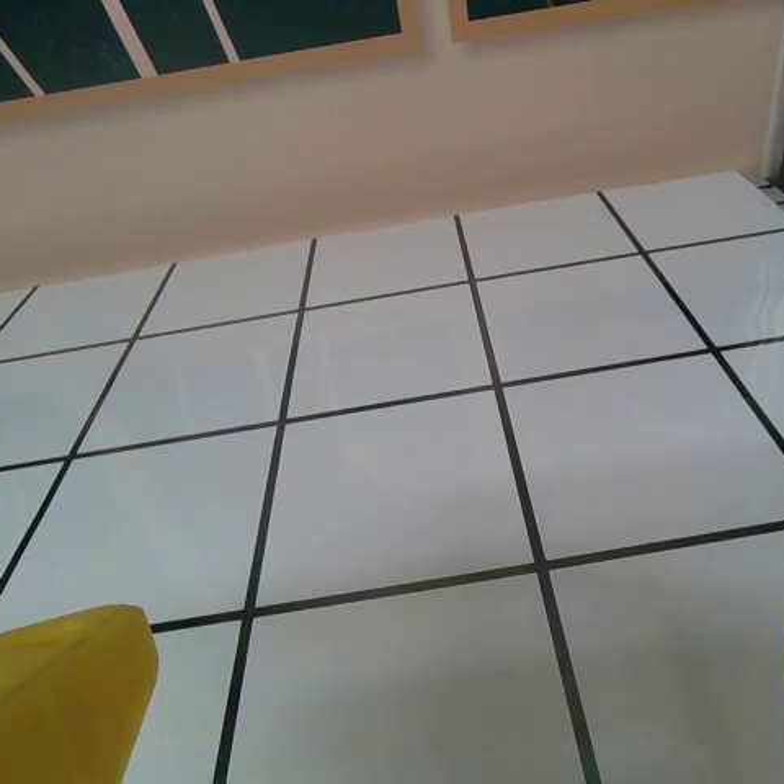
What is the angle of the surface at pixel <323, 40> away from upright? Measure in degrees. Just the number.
1
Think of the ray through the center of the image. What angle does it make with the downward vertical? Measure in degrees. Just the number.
53
